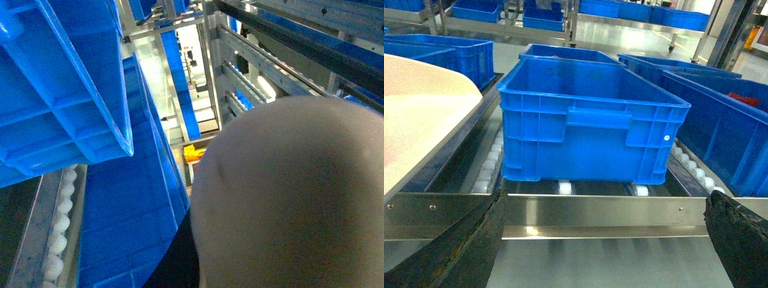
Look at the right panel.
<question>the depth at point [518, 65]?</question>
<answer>about 62 centimetres</answer>
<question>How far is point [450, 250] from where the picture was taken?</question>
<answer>about 7 centimetres</answer>
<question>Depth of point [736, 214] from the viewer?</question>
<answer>about 8 centimetres</answer>
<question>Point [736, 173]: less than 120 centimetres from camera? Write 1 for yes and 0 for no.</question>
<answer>1</answer>
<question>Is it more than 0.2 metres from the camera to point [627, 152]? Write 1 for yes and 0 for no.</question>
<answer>1</answer>
